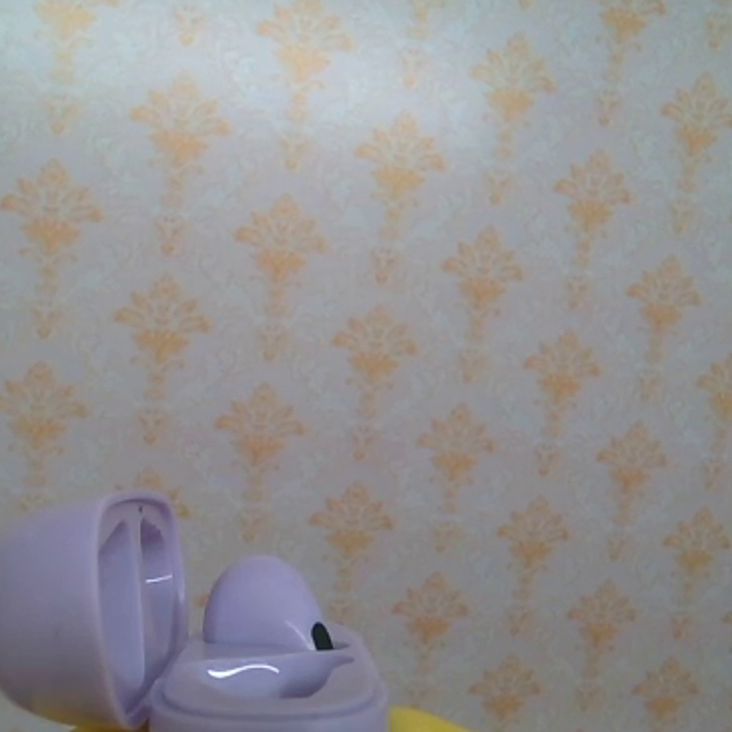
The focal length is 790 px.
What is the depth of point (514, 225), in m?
0.54
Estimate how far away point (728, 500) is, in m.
0.61
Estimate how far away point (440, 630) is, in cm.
58.3
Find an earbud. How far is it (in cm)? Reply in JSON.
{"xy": [263, 604], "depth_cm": 8.4}
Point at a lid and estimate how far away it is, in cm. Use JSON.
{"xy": [81, 584], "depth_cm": 6.6}
